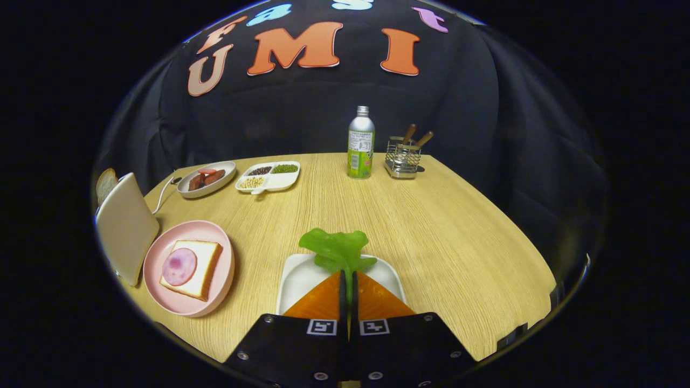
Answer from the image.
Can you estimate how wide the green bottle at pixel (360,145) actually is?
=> About 6.5 cm
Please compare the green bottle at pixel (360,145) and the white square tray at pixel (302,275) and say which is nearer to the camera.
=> The white square tray
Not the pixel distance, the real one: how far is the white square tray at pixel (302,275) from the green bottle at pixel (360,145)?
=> About 34.7 cm
